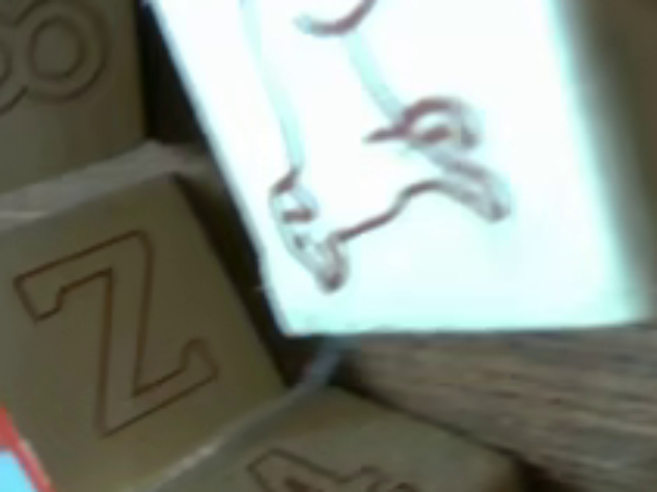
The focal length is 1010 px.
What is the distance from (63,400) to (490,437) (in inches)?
1.72

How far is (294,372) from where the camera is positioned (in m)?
0.122

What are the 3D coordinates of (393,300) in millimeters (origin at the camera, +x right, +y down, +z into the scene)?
(4, 3, 58)

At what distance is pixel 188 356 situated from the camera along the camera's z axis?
119 millimetres

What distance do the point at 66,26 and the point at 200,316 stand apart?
0.033 m

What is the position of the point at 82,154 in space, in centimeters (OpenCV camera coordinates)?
(-2.5, -0.9, 11.7)

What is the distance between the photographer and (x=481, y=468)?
9.8 centimetres

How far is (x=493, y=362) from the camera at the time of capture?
0.319 feet

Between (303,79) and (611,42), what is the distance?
0.018 meters

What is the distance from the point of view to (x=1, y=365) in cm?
10.8

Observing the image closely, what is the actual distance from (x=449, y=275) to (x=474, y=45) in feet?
0.042

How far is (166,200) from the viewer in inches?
4.81

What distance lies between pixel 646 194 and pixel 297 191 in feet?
0.073

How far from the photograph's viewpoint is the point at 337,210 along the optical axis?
0.059 meters

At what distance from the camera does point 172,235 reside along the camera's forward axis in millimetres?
122

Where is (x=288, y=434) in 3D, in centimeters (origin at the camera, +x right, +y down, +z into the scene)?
(-0.4, 2.0, 11.0)

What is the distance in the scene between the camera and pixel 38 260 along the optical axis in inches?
4.44

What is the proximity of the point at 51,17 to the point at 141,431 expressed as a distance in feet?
0.140
